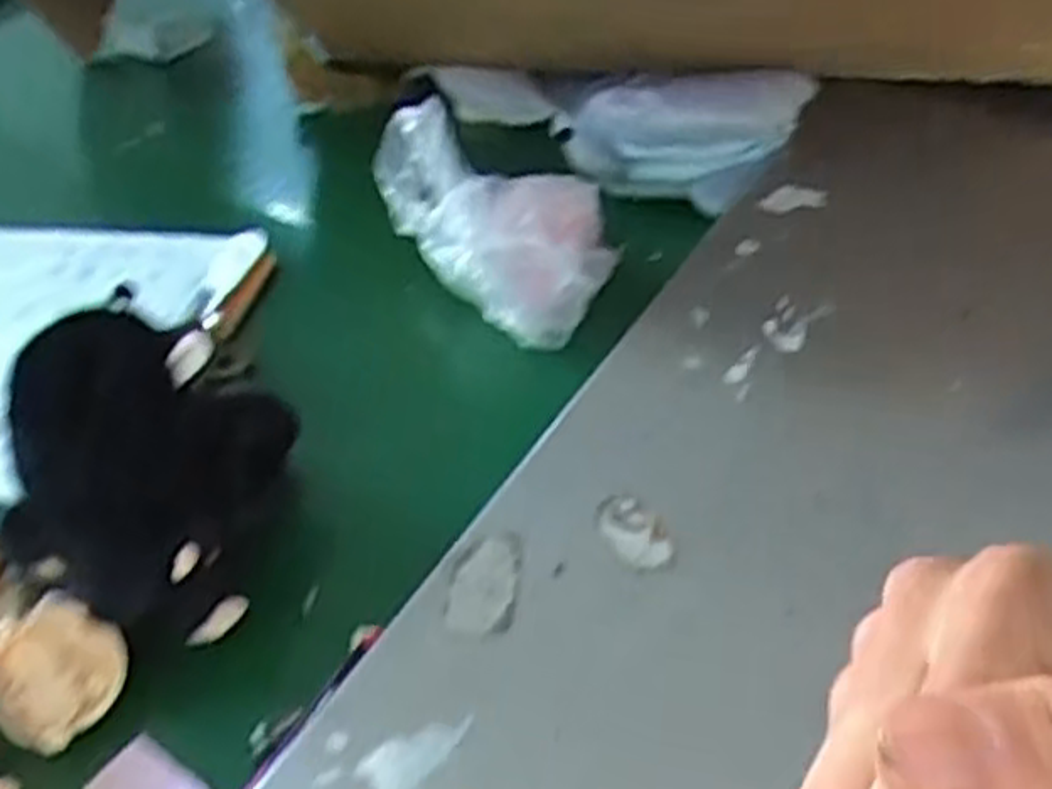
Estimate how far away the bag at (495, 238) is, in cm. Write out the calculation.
Opposite edges: (380, 139), (606, 284)
True span ≈ 14.0 cm
Apparent span = √((606 − 380)² + (284 − 139)²) = 269 px
Focal length ≈ 1090 px
Distance from the camera = focal length × true span ÷ apparent span = 1090 × 14.0 ÷ 269 = 56.7 cm
